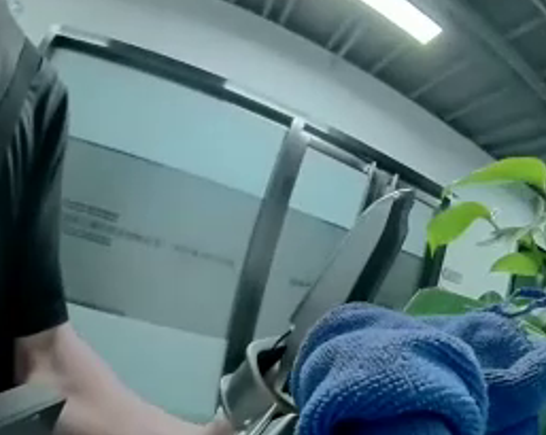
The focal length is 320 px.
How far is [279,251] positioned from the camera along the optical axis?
2682 mm

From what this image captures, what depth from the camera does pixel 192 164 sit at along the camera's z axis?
8.934ft

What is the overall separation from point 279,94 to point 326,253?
1394 mm

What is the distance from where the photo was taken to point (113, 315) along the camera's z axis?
2.434m

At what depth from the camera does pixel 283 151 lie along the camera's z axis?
9.224 ft

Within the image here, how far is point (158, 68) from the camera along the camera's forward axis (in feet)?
8.991

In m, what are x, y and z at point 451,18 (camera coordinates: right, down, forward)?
(1.129, -1.537, 2.033)

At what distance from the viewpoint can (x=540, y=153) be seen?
2.710m

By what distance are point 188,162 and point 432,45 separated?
2112 mm

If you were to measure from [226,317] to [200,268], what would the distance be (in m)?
0.420

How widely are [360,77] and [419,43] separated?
68.6cm

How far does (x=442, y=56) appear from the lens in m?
2.395

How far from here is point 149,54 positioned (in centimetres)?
269.4

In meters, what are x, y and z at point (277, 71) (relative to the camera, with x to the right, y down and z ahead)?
(-0.016, -1.244, 2.852)

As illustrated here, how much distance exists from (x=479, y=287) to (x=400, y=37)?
2.612 metres

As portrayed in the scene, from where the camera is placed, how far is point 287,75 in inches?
112.60

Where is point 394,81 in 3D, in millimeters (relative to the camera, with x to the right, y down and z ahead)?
(1058, -1355, 2972)

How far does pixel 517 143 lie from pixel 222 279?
10.423ft
